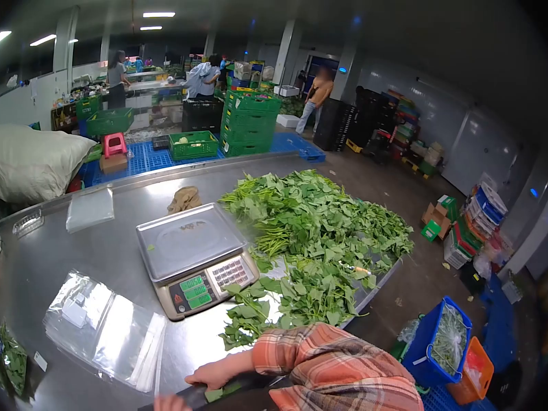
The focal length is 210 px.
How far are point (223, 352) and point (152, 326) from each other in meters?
0.220

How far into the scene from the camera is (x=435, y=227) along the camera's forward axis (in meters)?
2.270

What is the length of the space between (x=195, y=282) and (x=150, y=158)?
2.202 metres

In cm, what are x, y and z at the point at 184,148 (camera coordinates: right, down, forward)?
(-102.8, -65.8, 221.0)

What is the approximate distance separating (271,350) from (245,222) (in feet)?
1.910

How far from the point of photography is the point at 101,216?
25.95 inches

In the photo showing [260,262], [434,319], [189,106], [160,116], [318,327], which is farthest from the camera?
[160,116]

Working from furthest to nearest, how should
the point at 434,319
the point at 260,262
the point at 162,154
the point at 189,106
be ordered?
the point at 189,106
the point at 162,154
the point at 434,319
the point at 260,262

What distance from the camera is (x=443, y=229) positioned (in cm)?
226.0

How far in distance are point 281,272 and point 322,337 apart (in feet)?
1.612

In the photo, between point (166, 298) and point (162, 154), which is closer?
point (166, 298)

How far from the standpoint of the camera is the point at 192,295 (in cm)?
55.2

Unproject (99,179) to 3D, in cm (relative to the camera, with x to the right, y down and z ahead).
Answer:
(-184.0, -27.6, 165.1)

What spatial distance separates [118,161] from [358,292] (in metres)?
2.550

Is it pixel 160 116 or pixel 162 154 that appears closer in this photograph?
pixel 162 154

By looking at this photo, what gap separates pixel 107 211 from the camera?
2.313 feet

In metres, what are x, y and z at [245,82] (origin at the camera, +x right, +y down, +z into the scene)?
(-0.812, -3.609, 5.414)

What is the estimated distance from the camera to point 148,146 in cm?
240.9

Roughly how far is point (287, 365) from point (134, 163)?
253.7 centimetres

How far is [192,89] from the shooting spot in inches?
115.11

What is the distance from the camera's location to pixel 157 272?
517 millimetres

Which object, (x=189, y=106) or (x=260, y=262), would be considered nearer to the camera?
(x=260, y=262)

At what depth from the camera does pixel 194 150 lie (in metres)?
2.282
